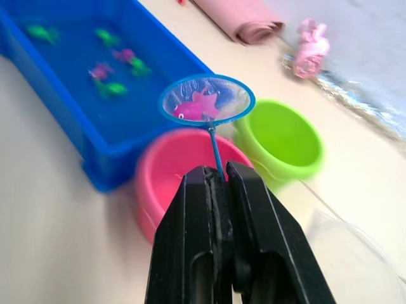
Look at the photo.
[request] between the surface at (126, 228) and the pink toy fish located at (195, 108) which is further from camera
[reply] The surface at (126, 228).
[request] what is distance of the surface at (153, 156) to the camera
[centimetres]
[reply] Around 22.5 centimetres.
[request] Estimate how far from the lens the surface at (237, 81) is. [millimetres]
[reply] Around 209 millimetres.
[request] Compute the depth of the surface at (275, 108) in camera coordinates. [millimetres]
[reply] Around 329 millimetres.
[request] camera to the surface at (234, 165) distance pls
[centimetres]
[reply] Around 8.4 centimetres.
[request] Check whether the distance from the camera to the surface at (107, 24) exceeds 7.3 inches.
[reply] Yes.
